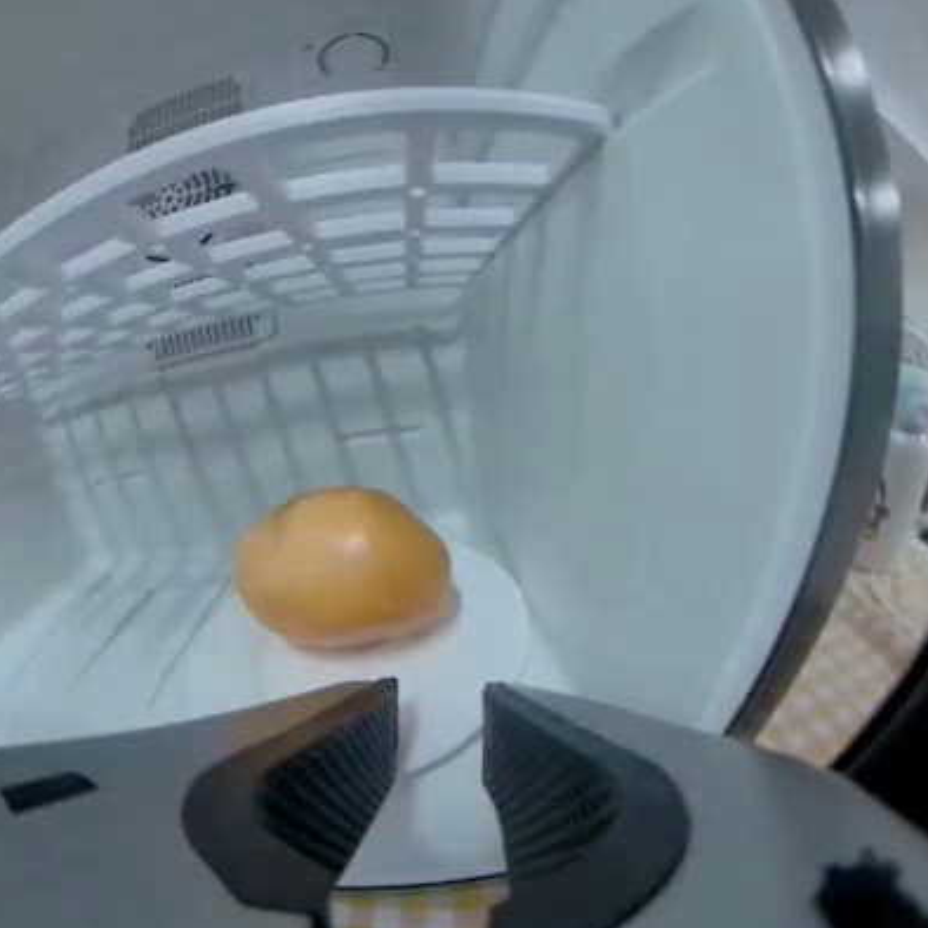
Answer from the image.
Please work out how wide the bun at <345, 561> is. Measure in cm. 6.0 centimeters
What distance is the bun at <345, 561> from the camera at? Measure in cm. 11.7 centimeters
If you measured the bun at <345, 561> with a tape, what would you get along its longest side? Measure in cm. 8.4 centimeters
